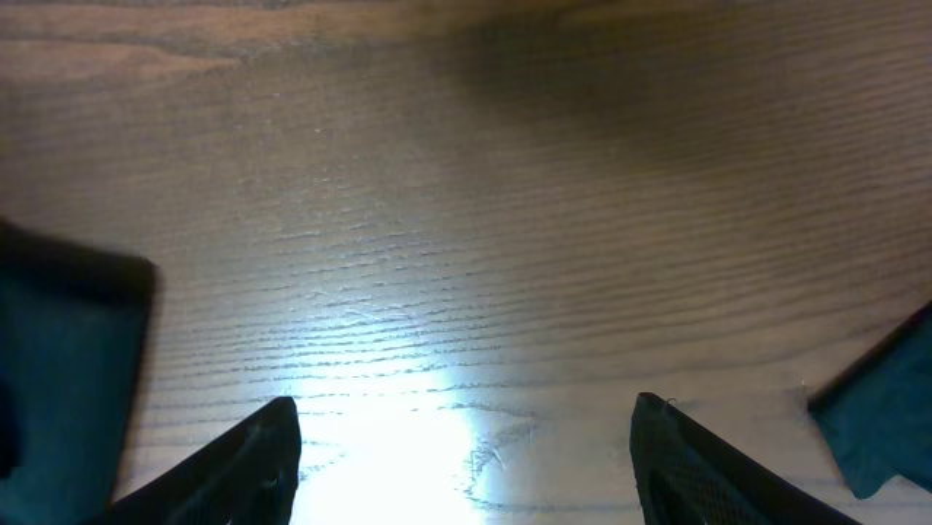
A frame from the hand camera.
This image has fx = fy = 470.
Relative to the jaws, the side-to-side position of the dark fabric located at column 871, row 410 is 20 cm right.
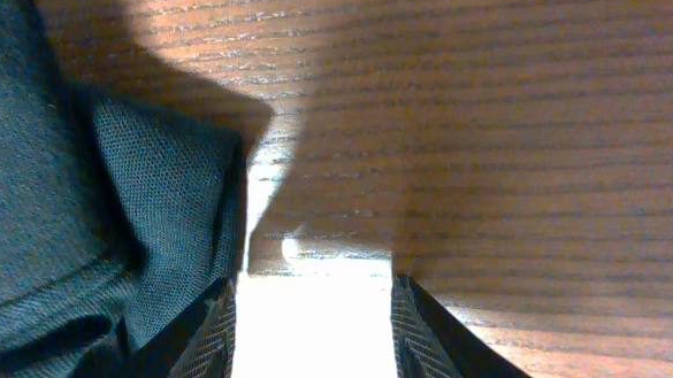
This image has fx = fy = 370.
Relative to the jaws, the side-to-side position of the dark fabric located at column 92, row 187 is 5 cm left.
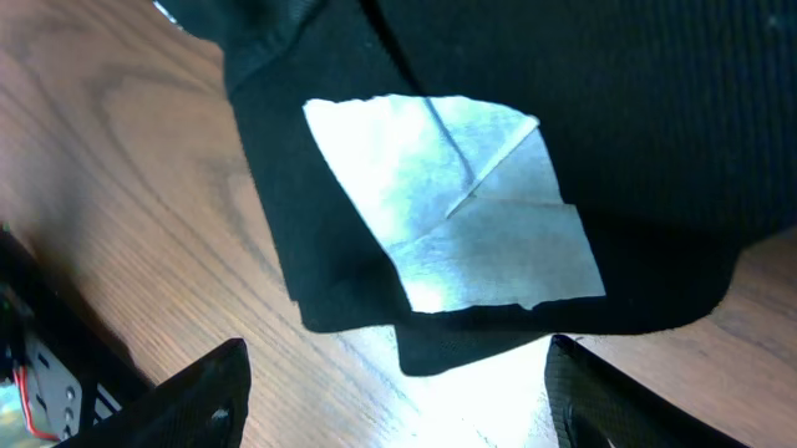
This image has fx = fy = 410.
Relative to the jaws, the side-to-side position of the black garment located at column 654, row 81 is 7 cm right.
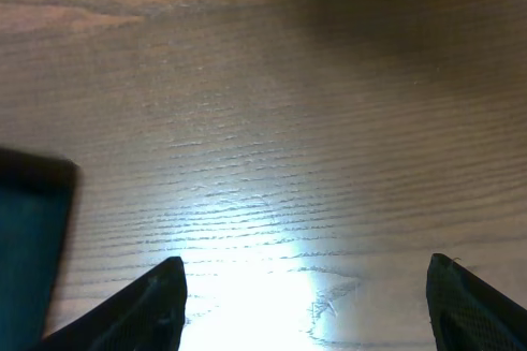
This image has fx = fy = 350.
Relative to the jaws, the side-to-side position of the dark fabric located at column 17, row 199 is 18 cm left.
